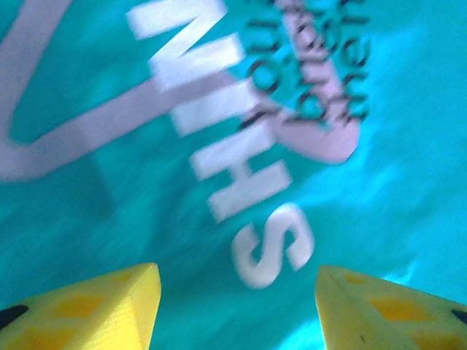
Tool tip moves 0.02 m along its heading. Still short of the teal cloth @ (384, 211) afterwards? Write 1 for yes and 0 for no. 1
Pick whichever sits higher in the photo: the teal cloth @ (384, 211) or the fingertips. The teal cloth @ (384, 211)
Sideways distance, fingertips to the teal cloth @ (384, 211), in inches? Right: 2.6 in
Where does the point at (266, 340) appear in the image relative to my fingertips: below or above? Below
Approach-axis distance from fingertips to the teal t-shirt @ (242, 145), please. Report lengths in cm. 3.2 cm
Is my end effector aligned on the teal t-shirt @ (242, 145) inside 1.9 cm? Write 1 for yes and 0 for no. 0
